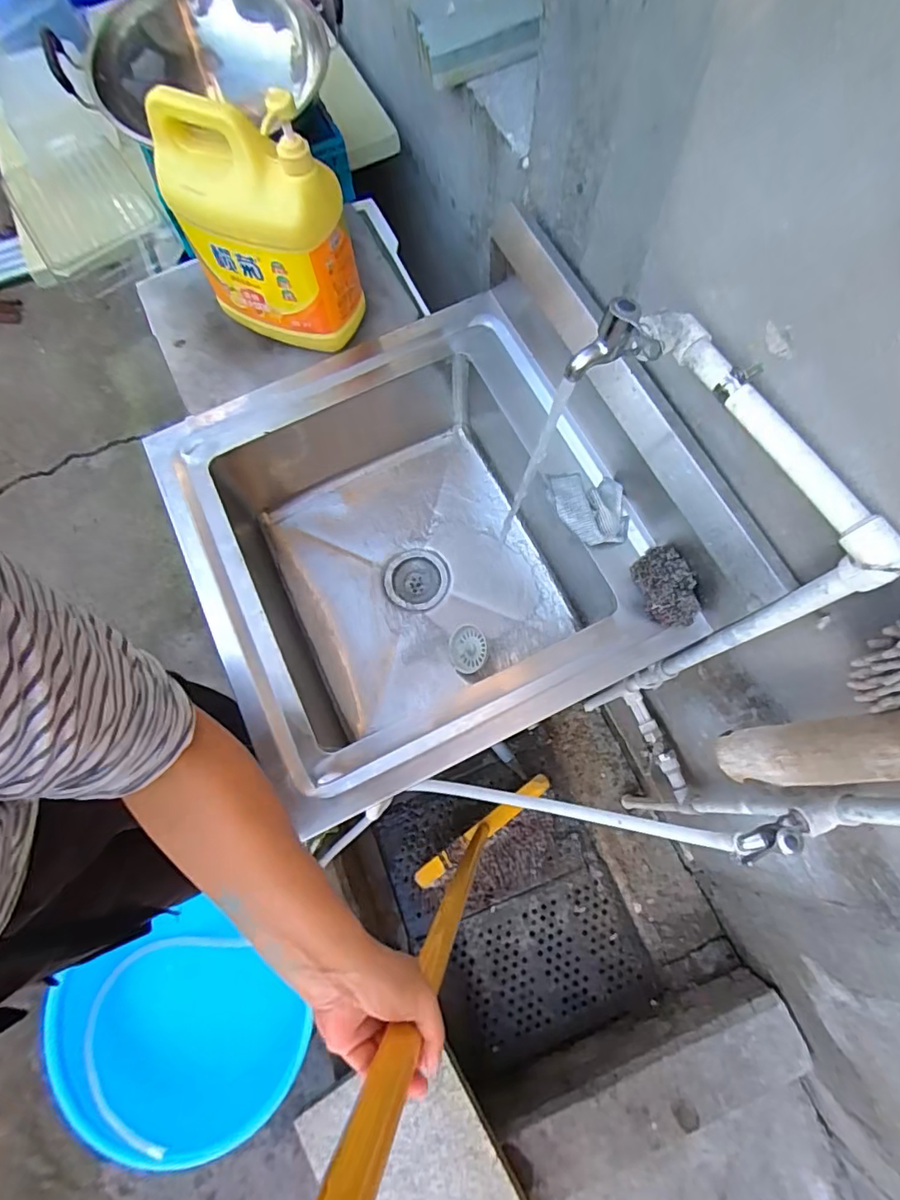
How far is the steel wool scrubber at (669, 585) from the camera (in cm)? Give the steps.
Edge pixels: (651, 548), (685, 626)
Physical span ≈ 10.4 cm
Span in the image = √((685 - 651)² + (626 - 548)²) = 85 px
Focal length ≈ 530 px
Distance from the camera = focal length · physical span / span in the image = 530 · 10.4 / 85 = 64.8 cm
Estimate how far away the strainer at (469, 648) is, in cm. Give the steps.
Edge pixels: (469, 624), (469, 677)
Physical span ≈ 8.3 cm
Span in the image = 677 - 624 = 53 px
Distance from the camera = focal length · physical span / span in the image = 530 · 8.3 / 53 = 83.0 cm
